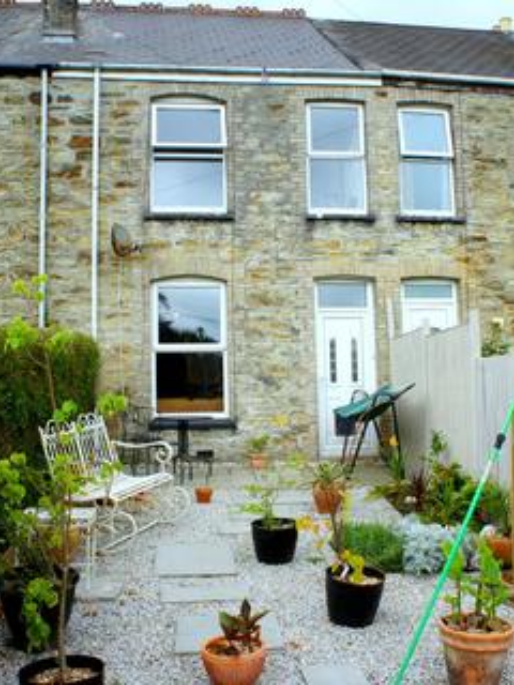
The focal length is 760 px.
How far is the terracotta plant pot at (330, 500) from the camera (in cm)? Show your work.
Edges: (312, 498), (344, 498)
True size ≈ 30.7 cm
Size in the image = 344 − 312 = 32 px
Distance = focal length × true size / size in the image = 760 × 30.7 / 32 = 729.1 cm
